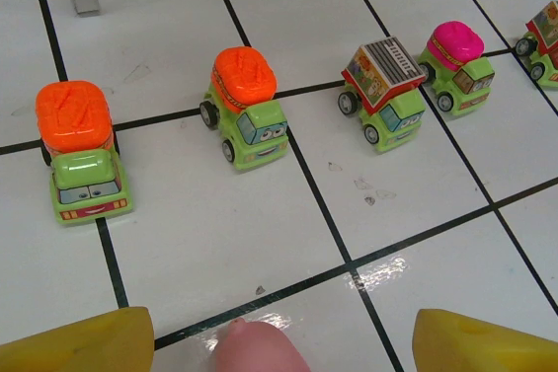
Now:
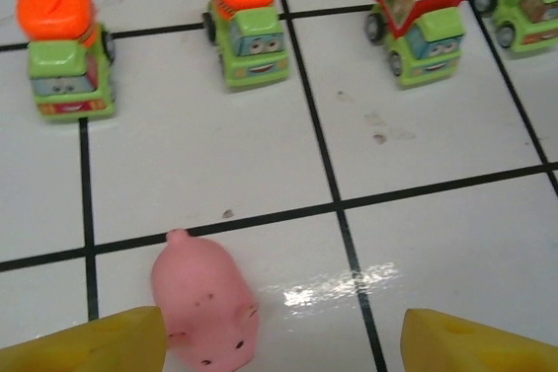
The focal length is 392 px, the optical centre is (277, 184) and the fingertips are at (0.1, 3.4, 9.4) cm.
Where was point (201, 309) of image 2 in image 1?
out of view
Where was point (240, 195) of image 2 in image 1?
[266, 271]
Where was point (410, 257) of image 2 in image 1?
[414, 299]
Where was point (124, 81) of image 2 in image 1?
[134, 173]
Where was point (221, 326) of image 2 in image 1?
out of view
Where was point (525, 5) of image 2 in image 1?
[458, 80]
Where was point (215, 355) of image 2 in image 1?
out of view
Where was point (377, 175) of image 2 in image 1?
[374, 233]
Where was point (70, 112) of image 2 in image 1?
[92, 215]
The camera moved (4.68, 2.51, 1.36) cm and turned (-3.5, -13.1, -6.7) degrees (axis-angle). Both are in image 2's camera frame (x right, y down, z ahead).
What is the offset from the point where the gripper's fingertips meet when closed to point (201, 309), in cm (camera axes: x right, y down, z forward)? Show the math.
Same point in image 1: out of view, so can't triangulate
Depth by eye ≈ 12.1 cm
Right of the camera = (x − centre x) × depth ÷ focal length = (201 − 277) × 12.1 ÷ 392 = -2.3 cm
Down from the camera = (y − centre y) × depth ÷ focal length = (309 − 184) × 12.1 ÷ 392 = 3.9 cm
Offset = (right, down, depth) − fingertips = (-2.3, 3.9, 12.1) − (0.1, 3.4, 9.4) = (-2.4, 0.5, 2.7) cm
Between the fingers? no
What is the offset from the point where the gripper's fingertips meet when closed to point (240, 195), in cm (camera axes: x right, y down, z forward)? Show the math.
Same point in image 1: (266, 271)
Lens distortion: small
With the camera's turn undone = (266, 271) rotated by (3.5, 13.1, 6.7) degrees = (347, 251)
Disparity in x = 347 − 240 = 107 px
Pixels from centre = 347 − 277 = 70 px
Depth = (focal length × move right − pixels from centre × move ahead) ÷ disparity = (392 × 4.68 − 70 × 1.36) ÷ 107 = (1834.56 − 95.2) ÷ 107 = 1739.36 ÷ 107 = 16.3 cm
Right of the camera = (x − centre x) × depth ÷ focal length = (240 − 277) × 16.3 ÷ 392 = -1.5 cm
Down from the camera = (y − centre y) × depth ÷ focal length = (195 − 184) × 16.3 ÷ 392 = 0.5 cm
Offset = (right, down, depth) − fingertips = (-1.5, 0.5, 16.3) − (0.1, 3.4, 9.4) = (-1.6, -2.9, 6.9) cm
Between the fingers? no
